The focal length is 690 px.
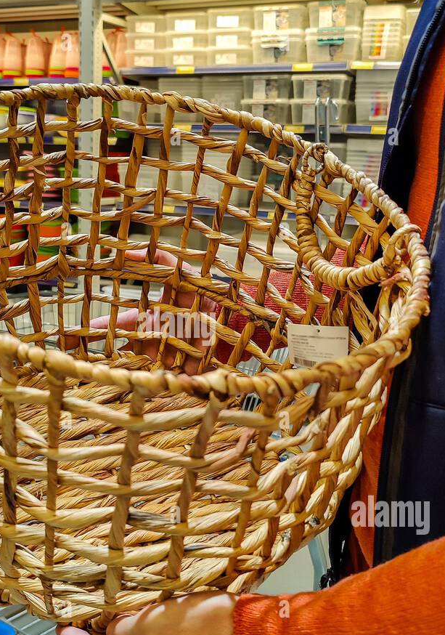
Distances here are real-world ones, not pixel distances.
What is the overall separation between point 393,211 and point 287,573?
153 centimetres

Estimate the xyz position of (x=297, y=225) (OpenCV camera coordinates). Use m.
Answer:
(0.08, -0.10, 0.78)

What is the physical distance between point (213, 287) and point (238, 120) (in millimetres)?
224

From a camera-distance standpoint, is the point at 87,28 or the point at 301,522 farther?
the point at 87,28

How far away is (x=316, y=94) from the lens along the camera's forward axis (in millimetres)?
2650

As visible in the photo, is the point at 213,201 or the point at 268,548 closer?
the point at 268,548

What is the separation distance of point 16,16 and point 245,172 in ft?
4.89

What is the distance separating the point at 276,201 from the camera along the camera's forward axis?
0.81m

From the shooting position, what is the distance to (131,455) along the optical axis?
37 centimetres

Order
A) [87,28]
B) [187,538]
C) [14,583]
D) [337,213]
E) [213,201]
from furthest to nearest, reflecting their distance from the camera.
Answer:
[87,28]
[213,201]
[337,213]
[187,538]
[14,583]

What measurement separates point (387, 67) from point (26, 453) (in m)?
2.22

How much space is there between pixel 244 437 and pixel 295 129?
2478mm

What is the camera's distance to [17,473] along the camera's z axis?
391 mm

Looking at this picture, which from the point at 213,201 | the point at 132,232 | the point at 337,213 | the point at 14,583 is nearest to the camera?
the point at 14,583

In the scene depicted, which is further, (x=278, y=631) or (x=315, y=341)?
(x=315, y=341)

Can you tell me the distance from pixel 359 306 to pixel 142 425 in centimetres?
37

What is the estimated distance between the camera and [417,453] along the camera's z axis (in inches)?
20.5

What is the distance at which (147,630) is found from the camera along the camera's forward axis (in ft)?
1.43

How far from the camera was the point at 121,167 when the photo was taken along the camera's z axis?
2577 mm

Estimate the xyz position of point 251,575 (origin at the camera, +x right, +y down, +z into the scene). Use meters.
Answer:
(0.02, 0.18, 0.48)

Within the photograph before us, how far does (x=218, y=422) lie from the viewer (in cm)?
36

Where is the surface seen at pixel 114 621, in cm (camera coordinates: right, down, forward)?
(-7, 21, 46)

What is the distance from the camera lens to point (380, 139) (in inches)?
105
